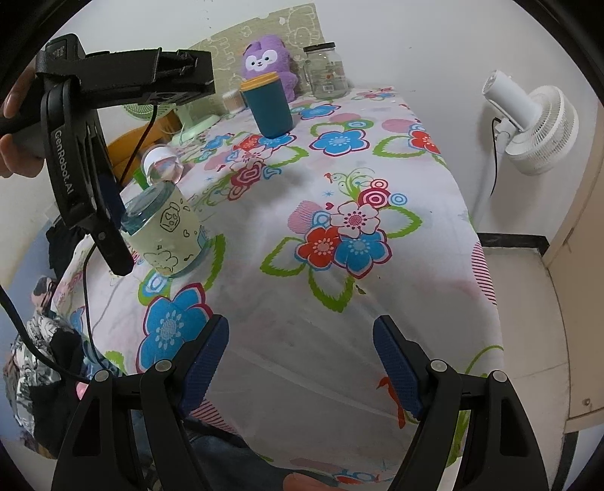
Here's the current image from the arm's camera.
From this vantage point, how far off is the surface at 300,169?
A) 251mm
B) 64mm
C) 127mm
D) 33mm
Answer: A
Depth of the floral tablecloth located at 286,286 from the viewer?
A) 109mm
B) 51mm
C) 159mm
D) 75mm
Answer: C
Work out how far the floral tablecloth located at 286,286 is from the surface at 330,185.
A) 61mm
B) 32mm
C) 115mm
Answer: C
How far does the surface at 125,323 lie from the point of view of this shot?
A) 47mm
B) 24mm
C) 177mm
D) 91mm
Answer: C
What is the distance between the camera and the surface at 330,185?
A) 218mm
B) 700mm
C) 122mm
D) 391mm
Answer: A
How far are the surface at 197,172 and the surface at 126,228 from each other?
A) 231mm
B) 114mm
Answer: A
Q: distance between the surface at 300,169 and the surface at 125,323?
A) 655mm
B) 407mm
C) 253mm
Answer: C
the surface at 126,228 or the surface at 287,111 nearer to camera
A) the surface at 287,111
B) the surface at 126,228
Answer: B
